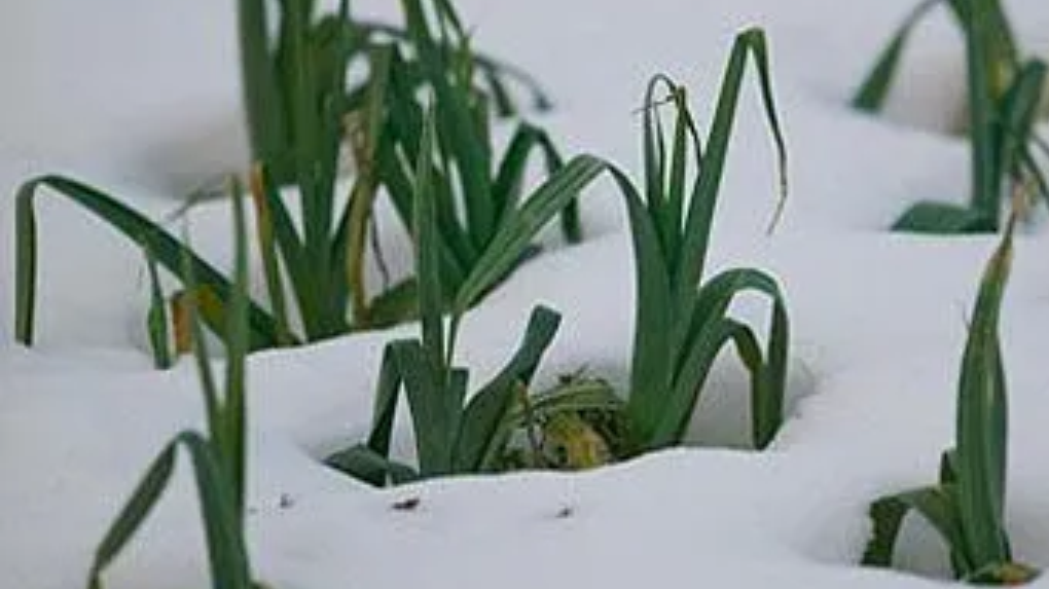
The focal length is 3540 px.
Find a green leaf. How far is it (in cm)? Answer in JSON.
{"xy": [985, 417], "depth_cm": 257.4}
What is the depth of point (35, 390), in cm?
287.6
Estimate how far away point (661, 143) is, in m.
2.828
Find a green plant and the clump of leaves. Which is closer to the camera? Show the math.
Green plant: at (319, 140), depth: about 314.2 cm
Clump of leaves: at (683, 260), depth: about 281.8 cm
Comparison: 281.8 < 314.2
Answer: clump of leaves
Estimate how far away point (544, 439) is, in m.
2.878
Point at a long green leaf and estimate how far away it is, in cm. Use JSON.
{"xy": [131, 232], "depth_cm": 295.1}
